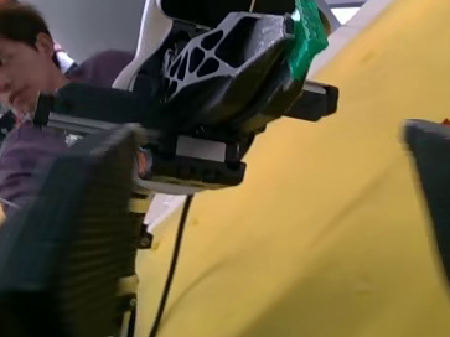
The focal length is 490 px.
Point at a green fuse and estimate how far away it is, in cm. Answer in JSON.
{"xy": [310, 35], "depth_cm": 12.6}
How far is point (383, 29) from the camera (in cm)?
61.5
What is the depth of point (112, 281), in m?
0.085
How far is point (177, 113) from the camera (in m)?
0.184
